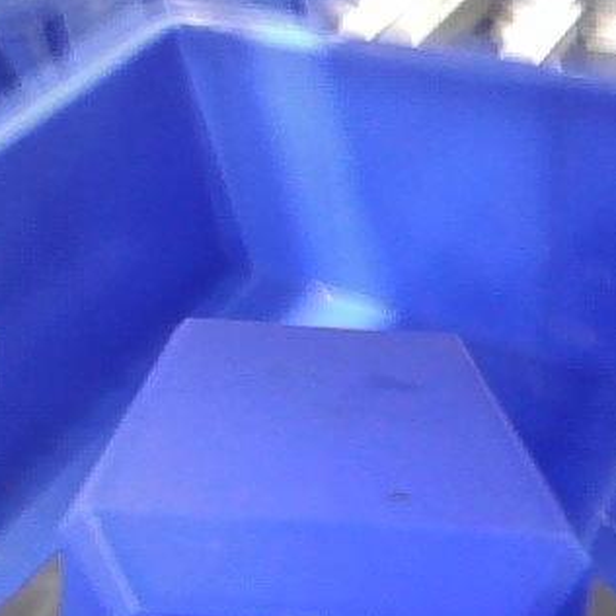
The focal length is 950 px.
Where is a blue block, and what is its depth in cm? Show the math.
Pixel: (324, 542)
Edges: (66, 581), (584, 606)
Size in the image = √((584 − 66)² + (606 − 581)²) = 519 px
Actual size ≈ 4.6 cm
Depth = focal length × actual size / size in the image = 950 × 4.6 / 519 = 8.4 cm
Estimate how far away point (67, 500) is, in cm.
51.1
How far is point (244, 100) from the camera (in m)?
0.55
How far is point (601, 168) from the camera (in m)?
0.46
